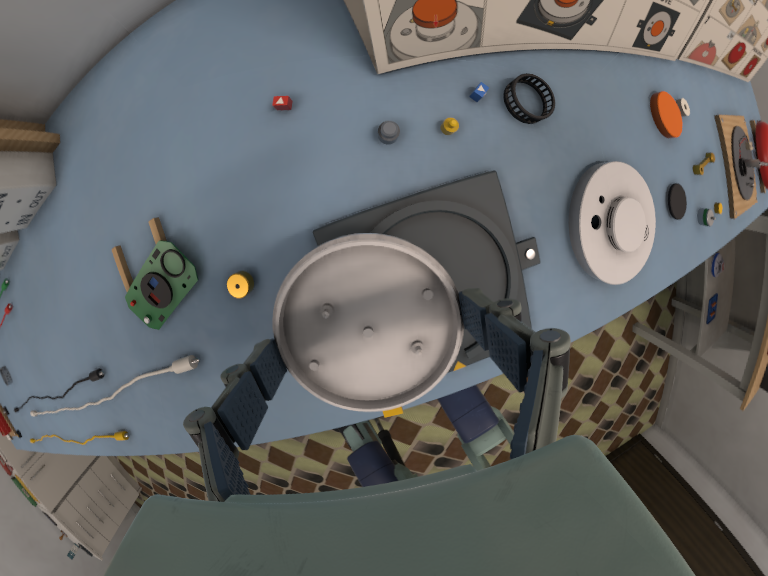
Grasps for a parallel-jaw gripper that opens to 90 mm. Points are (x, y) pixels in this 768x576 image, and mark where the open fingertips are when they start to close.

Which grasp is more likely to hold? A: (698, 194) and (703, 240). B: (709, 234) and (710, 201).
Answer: A

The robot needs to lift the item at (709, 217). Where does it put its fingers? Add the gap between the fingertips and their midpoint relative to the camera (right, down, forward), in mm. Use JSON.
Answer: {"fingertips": [[702, 233], [703, 199]], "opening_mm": 47, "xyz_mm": [433, -97, 225]}

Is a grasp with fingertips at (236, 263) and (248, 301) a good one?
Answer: Yes

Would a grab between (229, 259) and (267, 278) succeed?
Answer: No

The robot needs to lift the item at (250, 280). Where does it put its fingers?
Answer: [[230, 261], [255, 304]]

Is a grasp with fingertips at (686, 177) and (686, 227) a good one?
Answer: No

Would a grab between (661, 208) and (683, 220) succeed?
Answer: No

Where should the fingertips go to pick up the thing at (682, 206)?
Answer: [[673, 174], [674, 227]]

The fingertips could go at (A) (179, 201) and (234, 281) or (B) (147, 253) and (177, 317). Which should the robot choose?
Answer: B

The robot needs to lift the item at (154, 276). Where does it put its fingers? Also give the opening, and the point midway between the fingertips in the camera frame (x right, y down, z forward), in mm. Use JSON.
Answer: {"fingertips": [[141, 259], [183, 316]], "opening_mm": 71, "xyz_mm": [-208, 0, 222]}

